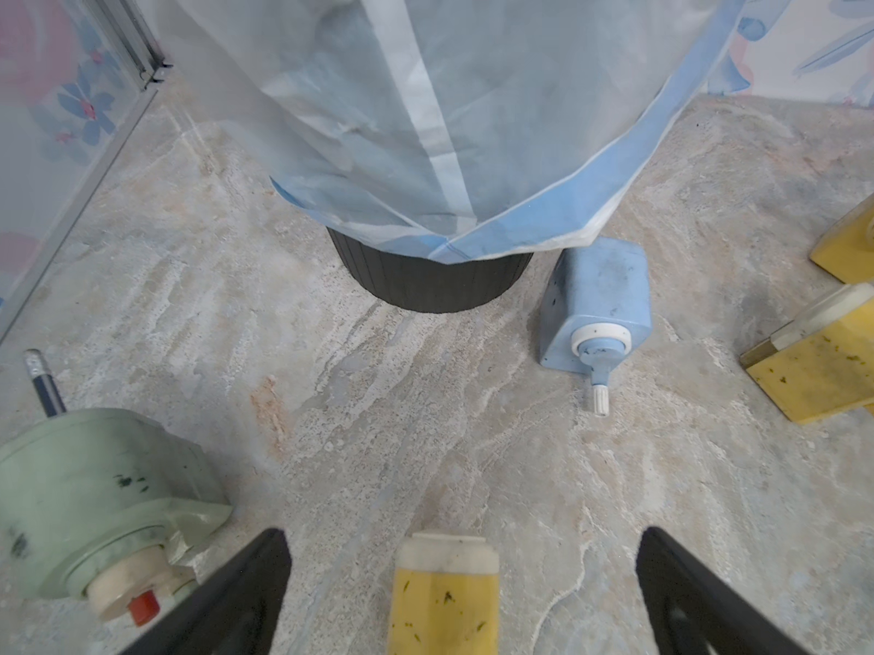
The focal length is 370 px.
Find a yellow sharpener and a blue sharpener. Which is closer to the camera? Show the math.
Yellow sharpener: pixel (443, 595), depth ≈ 14.5 cm
Blue sharpener: pixel (601, 301), depth ≈ 22.1 cm
Comparison: 14.5 < 22.1
Closer to the camera: yellow sharpener
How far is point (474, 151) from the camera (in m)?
0.15
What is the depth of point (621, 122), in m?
0.13
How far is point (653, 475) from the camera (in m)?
0.26
